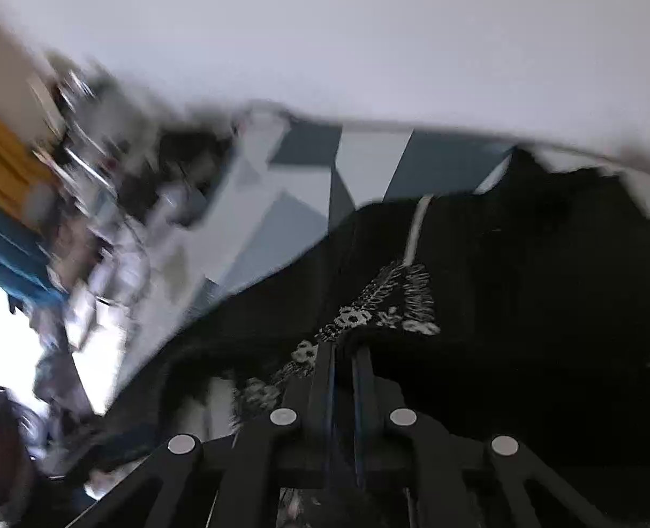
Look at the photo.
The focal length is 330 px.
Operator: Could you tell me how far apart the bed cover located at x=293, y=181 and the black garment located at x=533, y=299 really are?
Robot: 29.6 cm
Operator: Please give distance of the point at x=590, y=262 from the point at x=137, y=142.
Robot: 77.7 cm
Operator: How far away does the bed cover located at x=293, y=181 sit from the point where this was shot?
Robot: 38.3 cm
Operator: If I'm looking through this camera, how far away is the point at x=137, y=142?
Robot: 60.3 cm
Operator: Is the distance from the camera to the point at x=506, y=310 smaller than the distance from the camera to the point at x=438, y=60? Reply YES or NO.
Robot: YES
